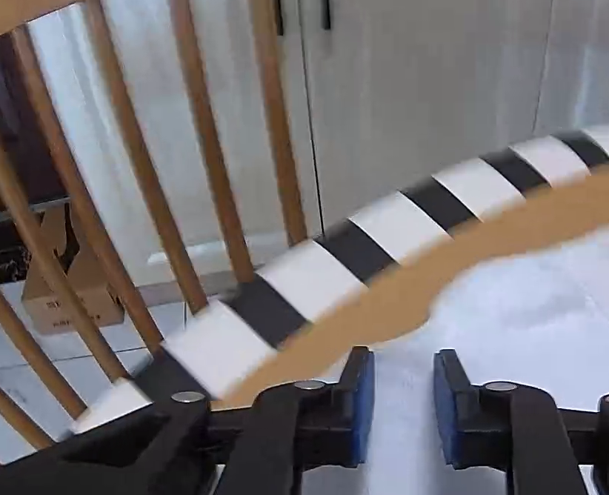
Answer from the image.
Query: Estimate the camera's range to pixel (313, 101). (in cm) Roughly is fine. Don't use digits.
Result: eighty-nine centimetres
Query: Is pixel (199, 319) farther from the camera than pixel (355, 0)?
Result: no
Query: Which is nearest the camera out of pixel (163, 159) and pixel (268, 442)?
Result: pixel (268, 442)
